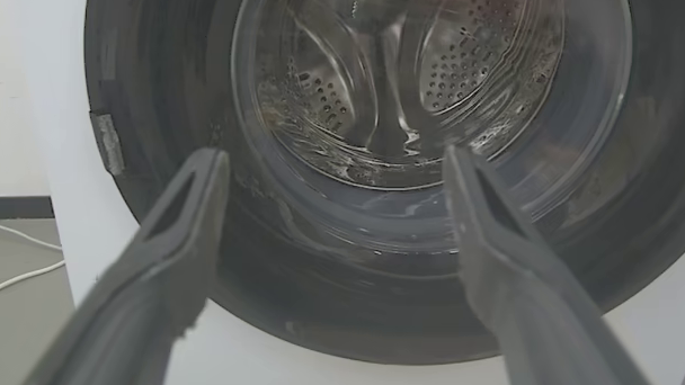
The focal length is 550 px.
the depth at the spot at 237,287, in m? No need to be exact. 0.46 m
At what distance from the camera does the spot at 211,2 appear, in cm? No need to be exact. 37 cm
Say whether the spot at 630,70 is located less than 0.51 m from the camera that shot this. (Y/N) Y
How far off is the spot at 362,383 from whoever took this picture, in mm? 578 mm
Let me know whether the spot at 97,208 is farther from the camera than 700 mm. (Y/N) N
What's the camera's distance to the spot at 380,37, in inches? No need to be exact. 18 in
